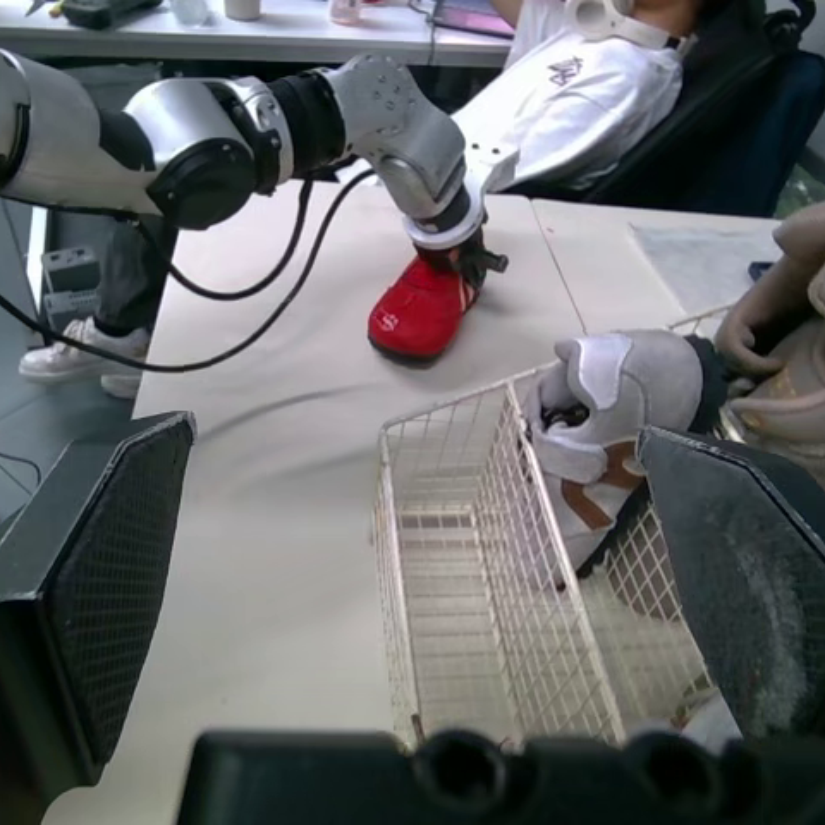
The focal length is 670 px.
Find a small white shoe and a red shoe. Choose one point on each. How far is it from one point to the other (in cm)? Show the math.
Small white shoe: pixel (54, 365), depth ≈ 136.2 cm
Red shoe: pixel (416, 317), depth ≈ 53.5 cm
Difference in the image plane ≈ 68.1 cm
Depth difference = 136.2 - 53.5 = 82.7 cm
Straight-line distance = √(difference in the image plane² + depth difference²) = √(68.1² + 82.7²) = 107.1 cm
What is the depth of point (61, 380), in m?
1.405
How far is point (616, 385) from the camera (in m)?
0.278
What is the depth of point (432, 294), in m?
0.546
